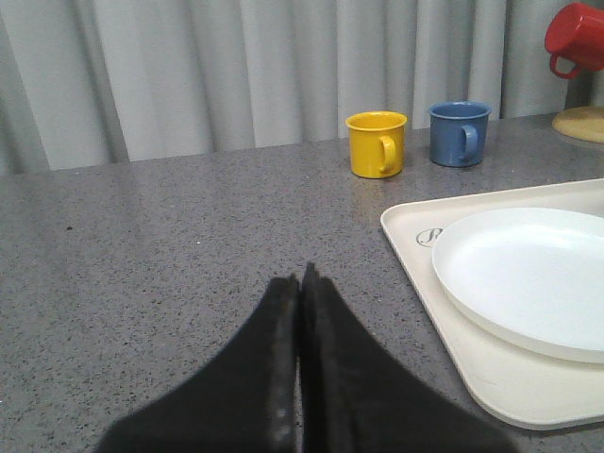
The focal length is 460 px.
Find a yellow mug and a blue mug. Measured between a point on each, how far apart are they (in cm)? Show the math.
Yellow mug: at (376, 136), depth ~ 55.3 cm
Blue mug: at (458, 123), depth ~ 56.4 cm
Gap across the image ~ 10.3 cm
Depth gap = 56.4 - 55.3 = 1.1 cm
Distance = sqrt(gap across the image**2 + depth gap**2) = sqrt(10.3**2 + 1.1**2) = 10.4 cm
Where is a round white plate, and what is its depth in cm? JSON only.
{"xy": [521, 269], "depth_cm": 38.6}
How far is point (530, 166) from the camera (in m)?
0.58
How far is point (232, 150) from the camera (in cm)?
73.6
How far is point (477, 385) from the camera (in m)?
0.29
